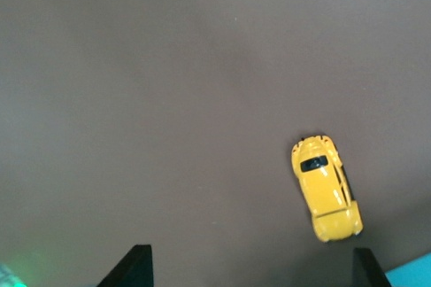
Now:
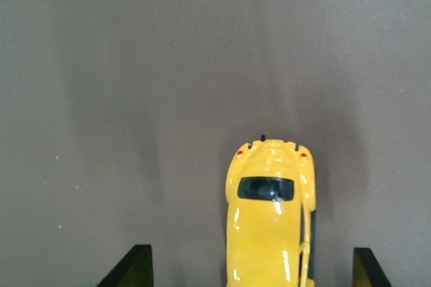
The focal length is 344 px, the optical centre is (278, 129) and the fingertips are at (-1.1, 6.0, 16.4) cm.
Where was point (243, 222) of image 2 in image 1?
[309, 184]
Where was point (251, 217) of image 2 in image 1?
[312, 180]
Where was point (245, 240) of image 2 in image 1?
[313, 192]
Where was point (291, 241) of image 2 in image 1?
[335, 184]
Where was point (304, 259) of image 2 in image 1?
[345, 190]
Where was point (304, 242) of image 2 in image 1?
[341, 182]
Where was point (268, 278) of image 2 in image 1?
[330, 205]
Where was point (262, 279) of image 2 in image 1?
[328, 206]
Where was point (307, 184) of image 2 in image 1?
[333, 154]
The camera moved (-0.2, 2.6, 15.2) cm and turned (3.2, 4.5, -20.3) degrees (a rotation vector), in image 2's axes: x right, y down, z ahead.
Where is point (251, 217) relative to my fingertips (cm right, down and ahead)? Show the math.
Same point in image 1: (312, 180)
Lens distortion: small
Corrected for the turn = (312, 180) rotated by (-3.2, -4.5, 20.3) degrees = (262, 203)
Parallax in y = 203 - 217 = -14 px
Pixels from centre = 203 - 129 = 74 px
Depth = (focal length · move down - pixels from centre · move ahead) / parallax = (344 · 2.6 - 74 · 15.2) / (-14) = (894.4 - 1124.8) / (-14) = -230.4 / (-14) = 16.5 cm
Right of the camera = (x - centre x) · depth / focal length = (251 - 278) · 16.5 / 344 = -1.3 cm
Down from the camera = (y - centre y) · depth / focal length = (217 - 129) · 16.5 / 344 = 4.2 cm
Offset = (right, down, depth) - fingertips = (-1.3, 4.2, 16.5) - (-1.1, 6.0, 16.4) = (-0.2, -1.8, 0.1) cm
Between the fingers? no
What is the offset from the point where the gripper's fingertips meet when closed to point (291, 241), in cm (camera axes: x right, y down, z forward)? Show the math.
Same point in image 1: (335, 184)
Lens distortion: small
Corrected for the turn = (335, 184) rotated by (-3.2, -4.5, 20.3) degrees = (283, 215)
Parallax in y = 215 - 241 = -26 px
Pixels from centre = 215 - 129 = 86 px
Depth = (focal length · move down - pixels from centre · move ahead) / parallax = (344 · 2.6 - 86 · 15.2) / (-26) = (894.4 - 1307.2) / (-26) = -412.8 / (-26) = 15.9 cm
Right of the camera = (x - centre x) · depth / focal length = (291 - 278) · 15.9 / 344 = 0.6 cm
Down from the camera = (y - centre y) · depth / focal length = (241 - 129) · 15.9 / 344 = 5.2 cm
Offset = (right, down, depth) - fingertips = (0.6, 5.2, 15.9) - (-1.1, 6.0, 16.4) = (1.7, -0.8, -0.5) cm
Between the fingers? yes
